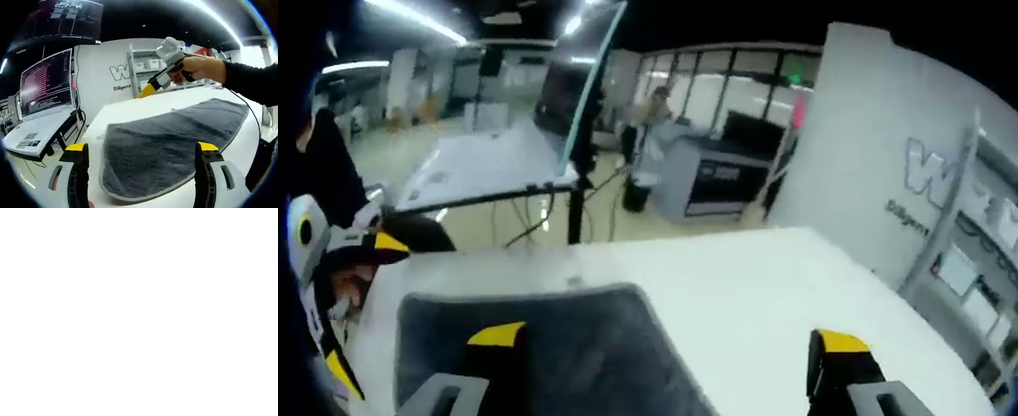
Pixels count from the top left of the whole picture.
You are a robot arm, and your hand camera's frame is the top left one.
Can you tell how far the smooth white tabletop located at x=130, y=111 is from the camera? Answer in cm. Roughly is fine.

about 62 cm

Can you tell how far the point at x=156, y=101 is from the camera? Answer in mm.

about 760 mm

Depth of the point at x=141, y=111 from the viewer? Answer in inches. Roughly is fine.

about 23 in

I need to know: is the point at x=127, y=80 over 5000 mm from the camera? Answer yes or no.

no

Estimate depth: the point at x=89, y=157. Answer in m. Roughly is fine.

about 0.20 m

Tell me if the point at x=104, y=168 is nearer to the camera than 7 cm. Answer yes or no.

no

